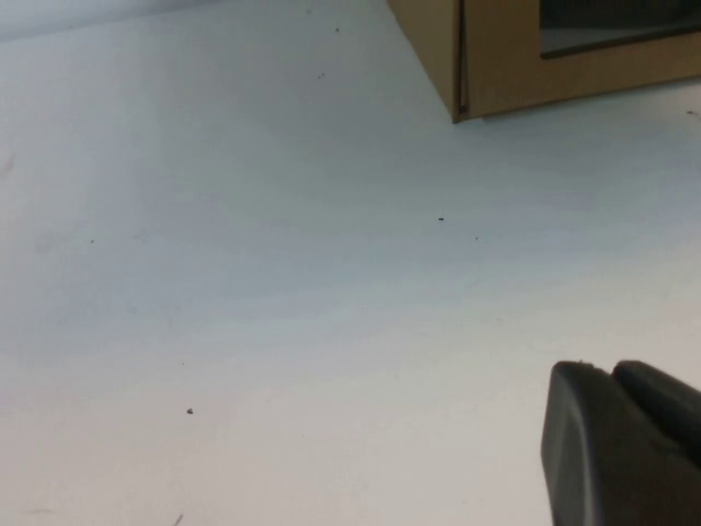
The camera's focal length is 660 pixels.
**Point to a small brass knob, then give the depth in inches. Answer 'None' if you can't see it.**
None

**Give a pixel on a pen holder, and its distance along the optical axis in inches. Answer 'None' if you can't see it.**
None

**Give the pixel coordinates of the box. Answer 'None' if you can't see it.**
[504, 55]

